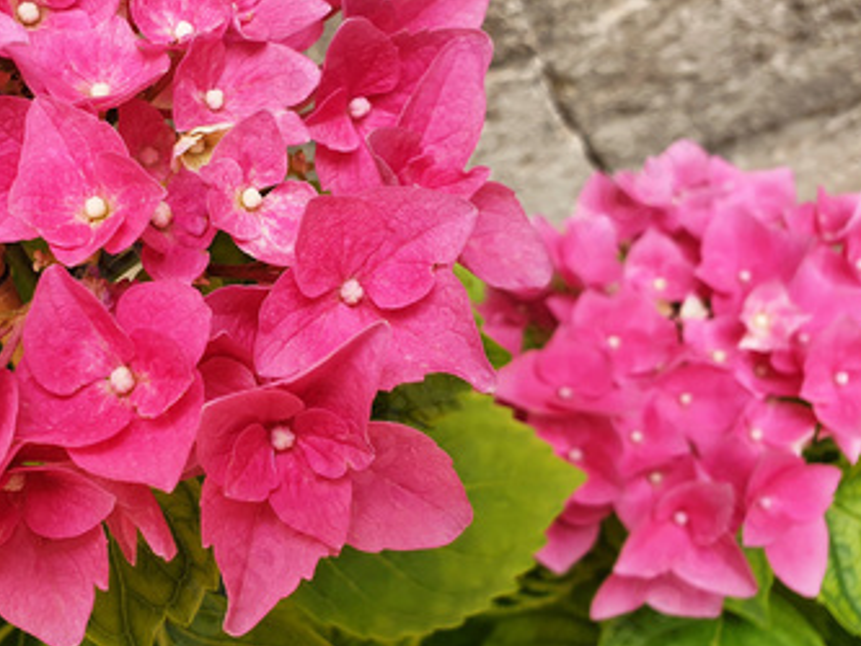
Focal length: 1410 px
Which is the more distant of the green leaf seen at column 466, row 562 and the pink hydrangea flower seen at column 316, row 479?
(1) the green leaf
(2) the pink hydrangea flower
=> (1)
